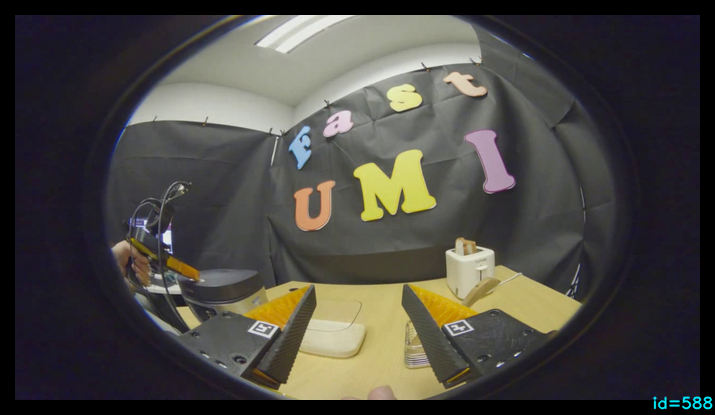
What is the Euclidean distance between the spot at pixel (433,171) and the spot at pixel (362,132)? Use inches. Roughly 19.7 in in a straight line.
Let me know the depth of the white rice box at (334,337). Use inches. That's 11.3 in.
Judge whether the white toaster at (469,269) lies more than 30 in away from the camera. no
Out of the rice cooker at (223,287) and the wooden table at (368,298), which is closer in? That's the rice cooker.
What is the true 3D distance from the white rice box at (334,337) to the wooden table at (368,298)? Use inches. Looks like 14.3 in.
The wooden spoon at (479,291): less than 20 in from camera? yes
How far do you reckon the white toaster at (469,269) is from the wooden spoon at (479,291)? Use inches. Close to 8.9 in.
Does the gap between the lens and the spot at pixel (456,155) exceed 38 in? no
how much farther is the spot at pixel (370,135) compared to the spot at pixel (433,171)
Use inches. 7.8 in.
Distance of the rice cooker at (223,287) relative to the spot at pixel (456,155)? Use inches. ~35.4 in
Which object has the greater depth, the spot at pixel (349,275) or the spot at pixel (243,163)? The spot at pixel (243,163) is more distant.
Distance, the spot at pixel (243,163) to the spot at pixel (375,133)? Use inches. I'd say 39.7 in.
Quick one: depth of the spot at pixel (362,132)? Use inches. Maybe 35.1 in.
